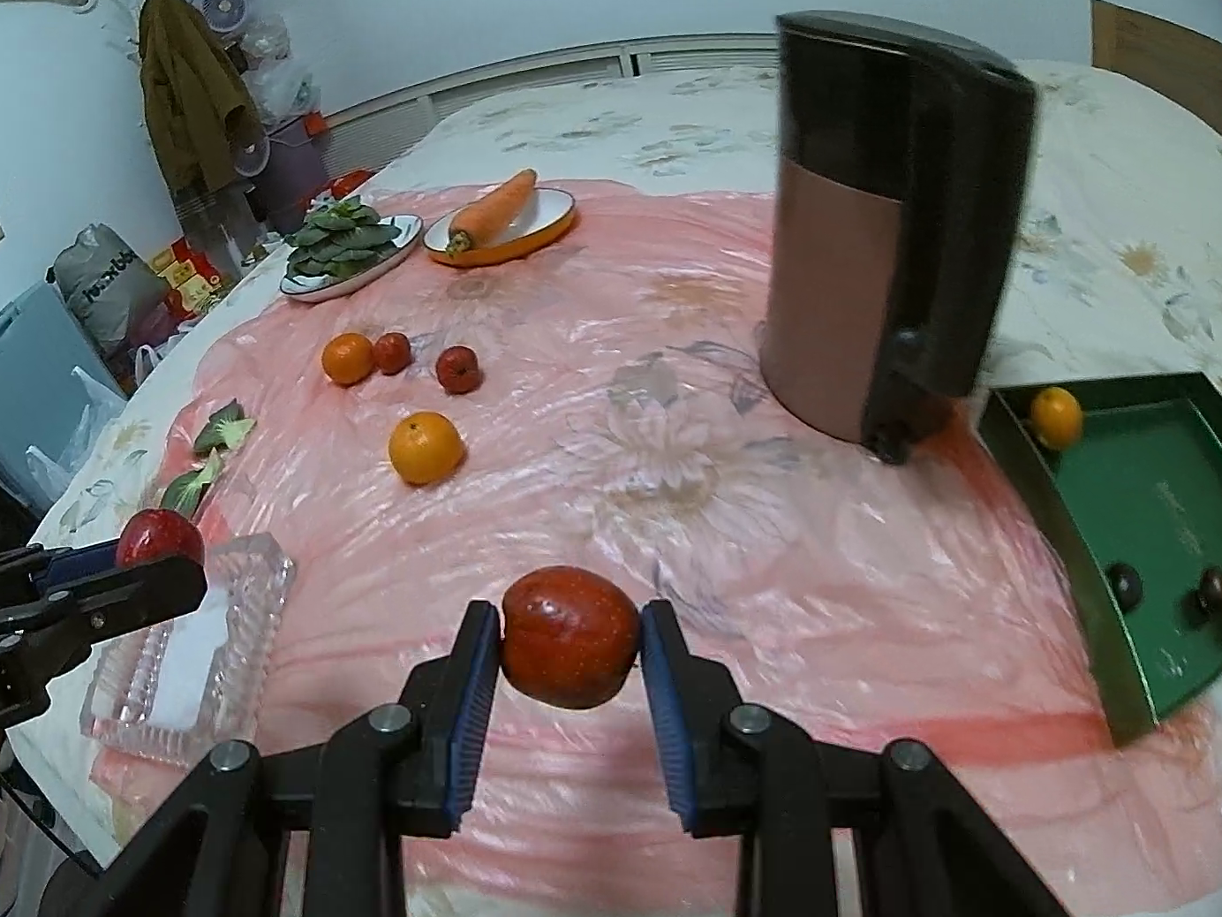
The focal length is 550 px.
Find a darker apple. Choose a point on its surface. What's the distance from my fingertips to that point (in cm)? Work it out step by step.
Where the fingertips would meet: at (573, 624), depth ≈ 12.9 cm
Darker apple: at (571, 645), depth ≈ 10.5 cm
Forward = object depth − fingertip depth = 10.5 − 12.9 = -2.4 cm
Right of the fingertips ≈ 0.0 cm
Down from the fingertips ≈ -0.2 cm
Total distance = √(forward² + right² + down²) = √((-2.4)² + 0.0² + (-0.2)²) = 2.4 cm
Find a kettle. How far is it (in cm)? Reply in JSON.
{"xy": [892, 233], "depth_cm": 20.1}
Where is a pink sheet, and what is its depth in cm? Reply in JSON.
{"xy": [760, 499], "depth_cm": 26.5}
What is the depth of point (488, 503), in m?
0.29
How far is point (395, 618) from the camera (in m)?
0.25
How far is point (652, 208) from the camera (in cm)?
51.3
